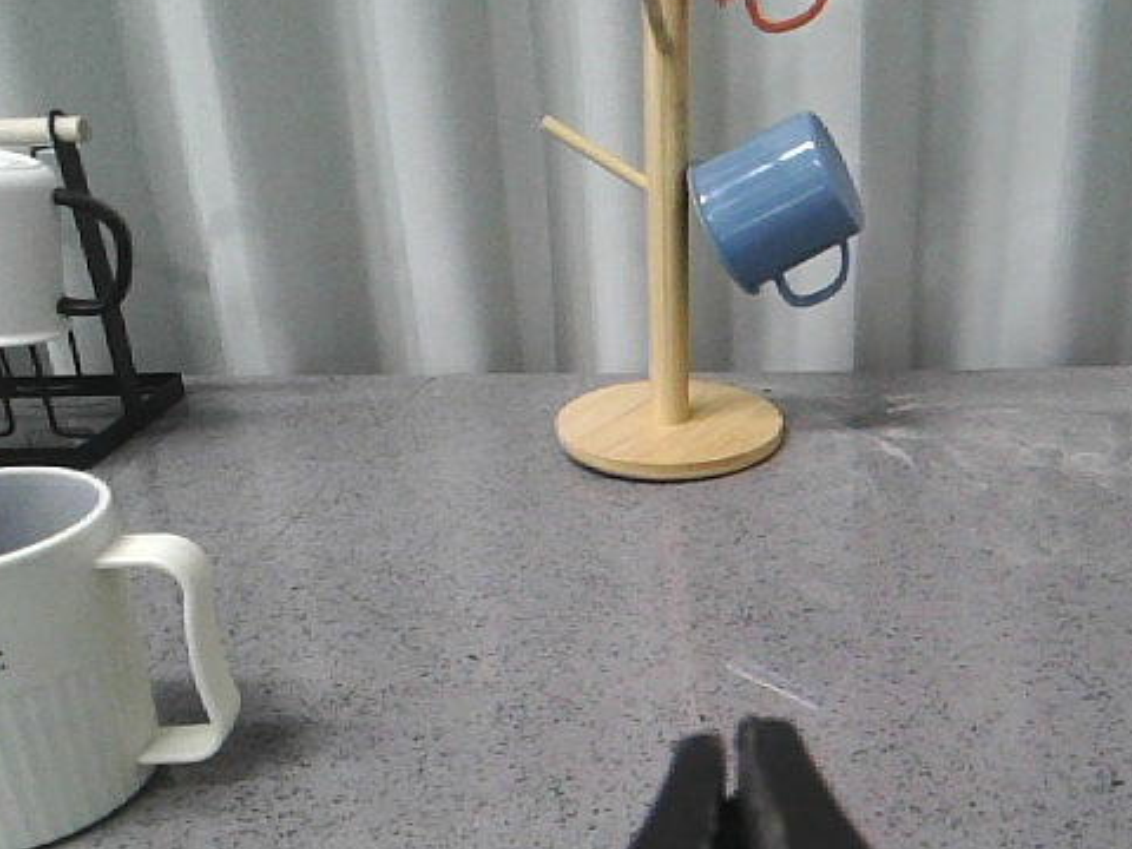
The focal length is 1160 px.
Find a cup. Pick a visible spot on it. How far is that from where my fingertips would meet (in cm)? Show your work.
Where the fingertips would meet: pixel (755, 820), depth ≈ 11.7 cm
Cup: pixel (69, 734), depth ≈ 34.3 cm
Forward = object depth - fingertip depth = 34.3 - 11.7 = 22.6 cm
Right of the fingertips ≈ -19.5 cm
Down from the fingertips ≈ 3.6 cm
Total distance = √(forward² + right² + down²) = √(22.6² + (-19.5)² + 3.6²) = 30.1 cm
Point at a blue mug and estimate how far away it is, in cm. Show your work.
Location: (777, 199)
Edges: (719, 253), (852, 185)
Size in the image = √((852 - 719)² + (253 - 185)²) = 149 px
Physical size ≈ 7.2 cm
Distance from the camera = focal length · physical size / size in the image = 1160 · 7.2 / 149 = 56.1 cm
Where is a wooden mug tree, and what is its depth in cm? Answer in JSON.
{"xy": [663, 428], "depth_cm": 63.4}
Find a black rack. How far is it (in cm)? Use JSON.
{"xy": [69, 416], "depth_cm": 69.6}
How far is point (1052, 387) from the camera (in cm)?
72.3
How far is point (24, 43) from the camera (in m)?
0.709
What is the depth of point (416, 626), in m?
0.467
